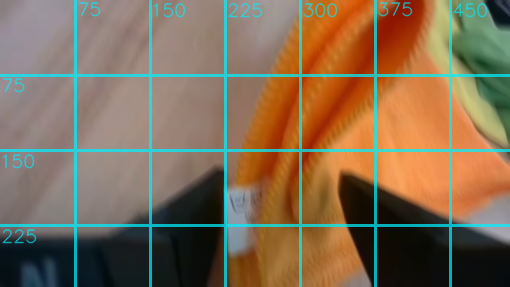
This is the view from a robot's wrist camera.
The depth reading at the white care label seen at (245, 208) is 8.2 cm.
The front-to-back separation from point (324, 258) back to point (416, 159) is 4.8 cm.
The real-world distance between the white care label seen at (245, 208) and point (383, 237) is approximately 4.0 cm.
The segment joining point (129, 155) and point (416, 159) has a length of 15.3 cm.
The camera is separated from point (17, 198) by 6.6 cm.
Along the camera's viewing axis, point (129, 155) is 8.5 cm out.
